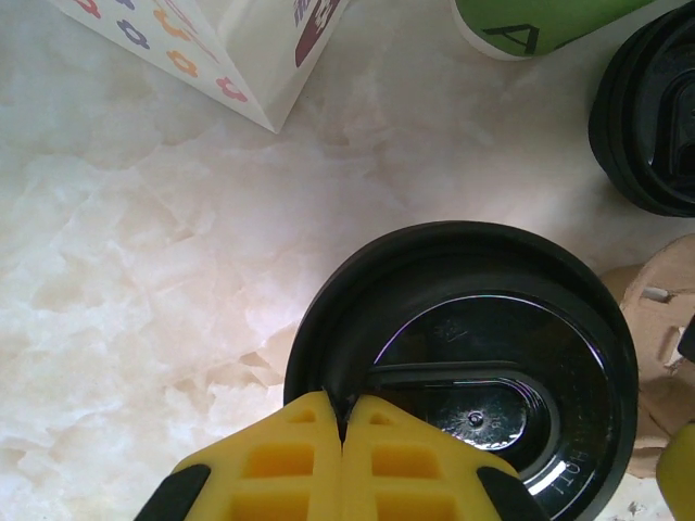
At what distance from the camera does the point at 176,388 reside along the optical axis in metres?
0.215

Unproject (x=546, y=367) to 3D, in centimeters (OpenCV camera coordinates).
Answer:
(4.7, 2.3, 9.6)

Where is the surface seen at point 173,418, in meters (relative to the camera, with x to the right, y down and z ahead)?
(-0.085, 0.079, 0.217)

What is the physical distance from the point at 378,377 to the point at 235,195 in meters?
0.139

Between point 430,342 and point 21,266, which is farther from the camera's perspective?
point 21,266

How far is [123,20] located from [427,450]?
0.619 feet

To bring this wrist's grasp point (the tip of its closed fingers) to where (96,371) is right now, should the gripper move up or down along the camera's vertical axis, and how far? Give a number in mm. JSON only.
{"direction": "down", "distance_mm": 20}

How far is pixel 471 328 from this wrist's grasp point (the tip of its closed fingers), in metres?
0.035

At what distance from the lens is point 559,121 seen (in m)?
0.205

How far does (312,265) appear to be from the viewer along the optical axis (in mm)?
210

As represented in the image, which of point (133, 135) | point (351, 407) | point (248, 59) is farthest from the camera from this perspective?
point (133, 135)

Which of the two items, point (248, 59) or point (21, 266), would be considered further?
point (21, 266)

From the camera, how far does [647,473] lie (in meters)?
0.174

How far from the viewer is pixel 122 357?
8.36 inches

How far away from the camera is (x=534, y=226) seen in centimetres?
21.1

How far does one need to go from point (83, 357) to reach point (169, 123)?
4.87 inches

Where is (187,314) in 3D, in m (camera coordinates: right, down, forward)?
(-0.076, 0.025, 0.211)

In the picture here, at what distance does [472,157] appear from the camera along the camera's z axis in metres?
0.206

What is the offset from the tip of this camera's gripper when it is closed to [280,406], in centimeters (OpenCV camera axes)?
(-3.1, 3.9, 12.5)

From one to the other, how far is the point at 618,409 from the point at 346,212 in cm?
14.0

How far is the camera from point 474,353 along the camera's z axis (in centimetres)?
9.6

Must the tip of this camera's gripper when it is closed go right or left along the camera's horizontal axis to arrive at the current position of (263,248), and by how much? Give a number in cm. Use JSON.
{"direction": "left", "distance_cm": 3.8}

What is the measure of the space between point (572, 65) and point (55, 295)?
0.899 feet

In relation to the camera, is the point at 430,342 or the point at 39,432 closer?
the point at 430,342

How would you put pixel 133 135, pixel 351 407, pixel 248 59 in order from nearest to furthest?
pixel 351 407 < pixel 248 59 < pixel 133 135

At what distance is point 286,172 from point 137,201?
7.3cm

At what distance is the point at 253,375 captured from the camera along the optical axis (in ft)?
0.708
